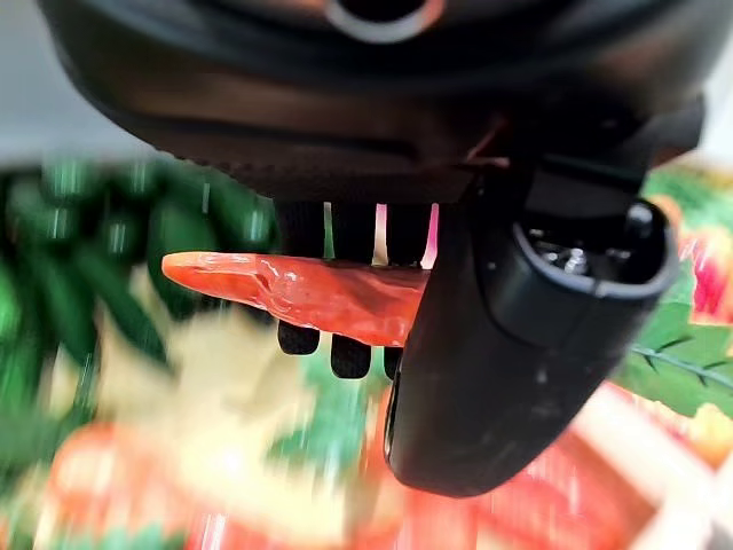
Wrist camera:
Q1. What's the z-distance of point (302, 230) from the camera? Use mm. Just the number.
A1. 118

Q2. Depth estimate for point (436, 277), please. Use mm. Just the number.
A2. 62

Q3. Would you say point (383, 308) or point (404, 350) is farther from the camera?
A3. point (383, 308)

